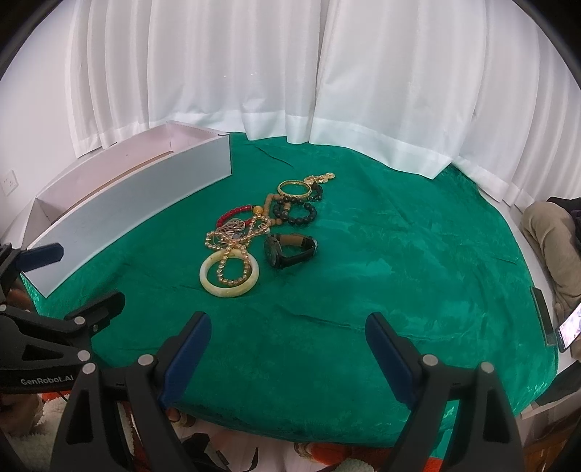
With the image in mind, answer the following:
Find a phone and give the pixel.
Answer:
(570,327)

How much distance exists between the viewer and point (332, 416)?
17.1 centimetres

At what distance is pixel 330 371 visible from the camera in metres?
0.20

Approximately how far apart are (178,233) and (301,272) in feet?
0.69

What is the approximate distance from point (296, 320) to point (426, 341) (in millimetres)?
170

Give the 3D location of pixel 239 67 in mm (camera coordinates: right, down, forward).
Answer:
(-147, -570, 512)

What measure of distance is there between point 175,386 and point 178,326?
0.19 metres

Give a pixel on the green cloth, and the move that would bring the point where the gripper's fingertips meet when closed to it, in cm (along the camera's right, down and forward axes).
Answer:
[399,261], offset (17.6, -1.8, 18.7)

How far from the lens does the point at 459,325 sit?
0.23m

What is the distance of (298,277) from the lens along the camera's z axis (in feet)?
0.95

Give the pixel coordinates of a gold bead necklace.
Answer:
(232, 250)

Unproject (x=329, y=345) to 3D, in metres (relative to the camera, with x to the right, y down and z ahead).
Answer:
(0.047, 0.105, 0.226)

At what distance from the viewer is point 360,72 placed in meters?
0.45

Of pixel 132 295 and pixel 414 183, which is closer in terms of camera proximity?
pixel 132 295

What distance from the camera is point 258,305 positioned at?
255mm

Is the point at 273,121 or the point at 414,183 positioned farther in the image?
the point at 273,121

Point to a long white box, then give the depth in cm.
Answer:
[120,214], 30.8 cm

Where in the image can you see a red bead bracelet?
(232, 214)

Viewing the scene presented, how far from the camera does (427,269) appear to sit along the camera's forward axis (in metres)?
0.31

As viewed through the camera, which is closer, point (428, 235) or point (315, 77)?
point (428, 235)

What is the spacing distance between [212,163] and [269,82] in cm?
35.9

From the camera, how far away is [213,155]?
0.41 meters

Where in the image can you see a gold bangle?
[295,188]
